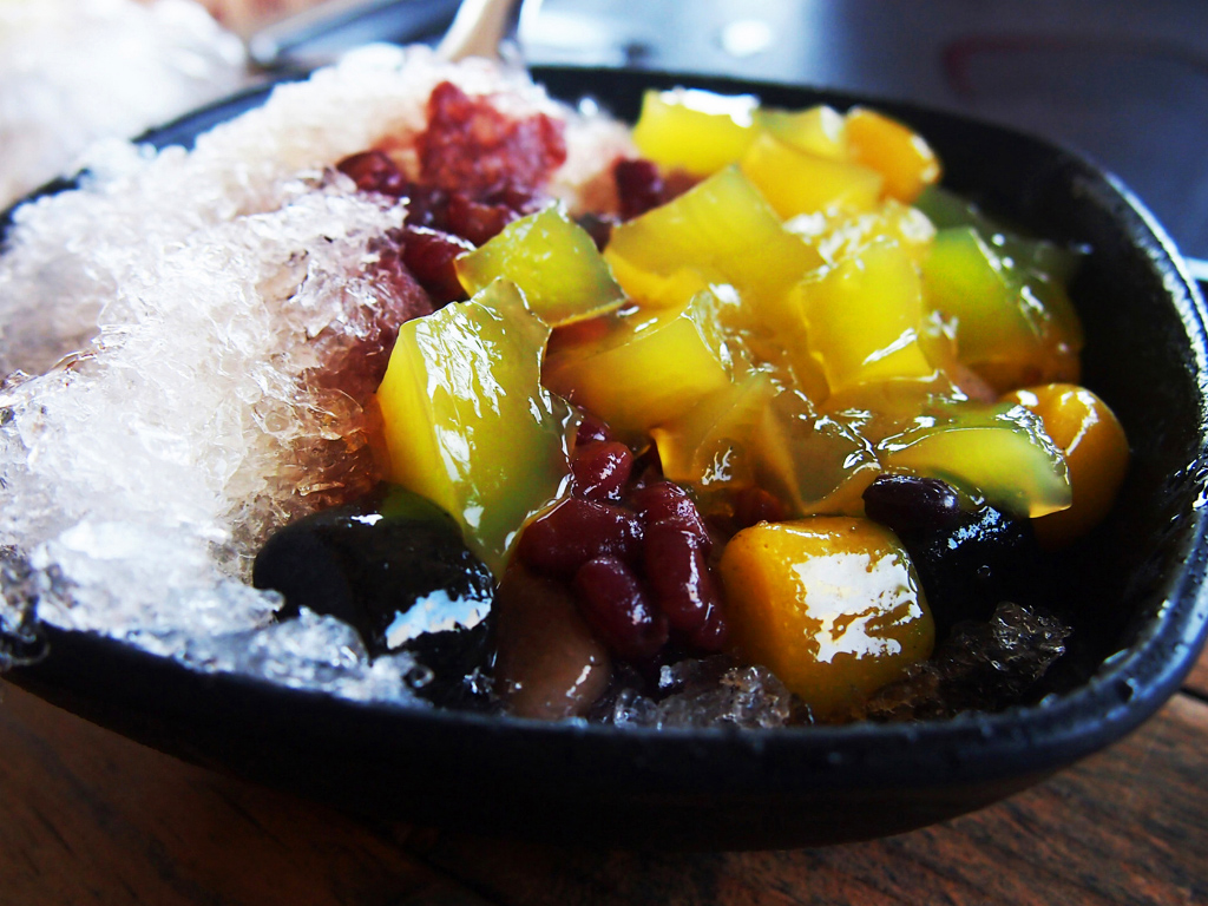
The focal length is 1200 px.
**Question:** Is the yellow jelly cube at (476, 415)'s width under 3 cm? Format: JSON
**Answer:** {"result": true}

**Question:** Report the longest visible dimension of the red bean at (579, 537). Report lengths in cm. Format: JSON
**Answer:** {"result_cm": 1.2}

**Question:** What's the physical length of the yellow jelly cube at (476, 415)? Report lengths in cm. Format: JSON
**Answer:** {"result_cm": 2.6}

